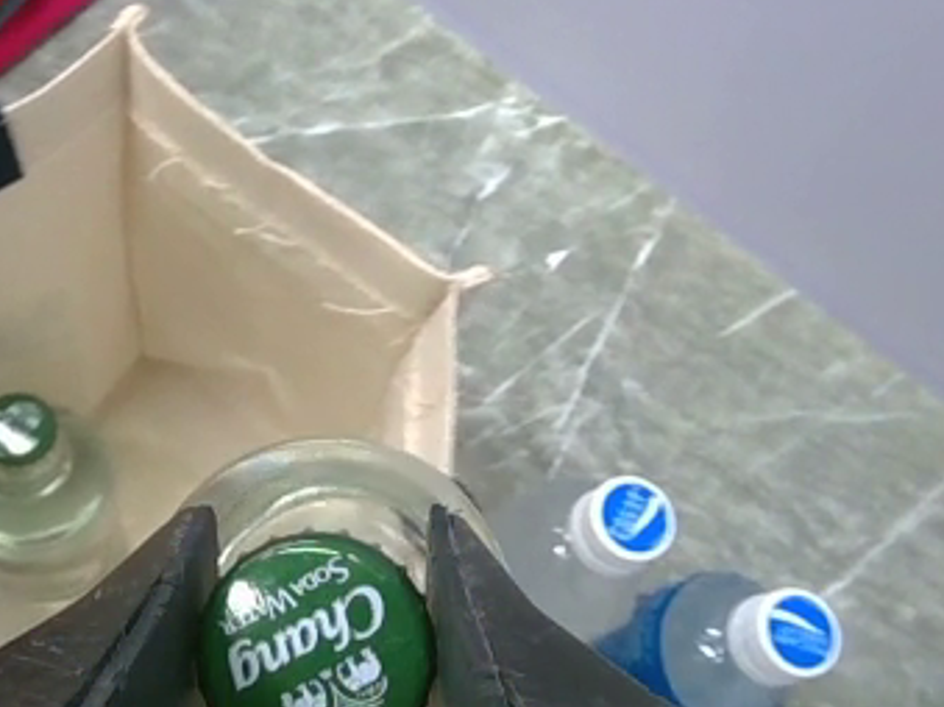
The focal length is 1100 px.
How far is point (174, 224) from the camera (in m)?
0.410
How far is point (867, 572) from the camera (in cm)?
60.8
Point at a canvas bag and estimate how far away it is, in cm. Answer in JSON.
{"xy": [87, 246], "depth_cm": 41.0}
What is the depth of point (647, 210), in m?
0.671
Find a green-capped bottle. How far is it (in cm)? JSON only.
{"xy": [290, 594], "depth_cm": 11.1}
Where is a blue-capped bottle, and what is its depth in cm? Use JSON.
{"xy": [580, 544], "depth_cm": 37.4}
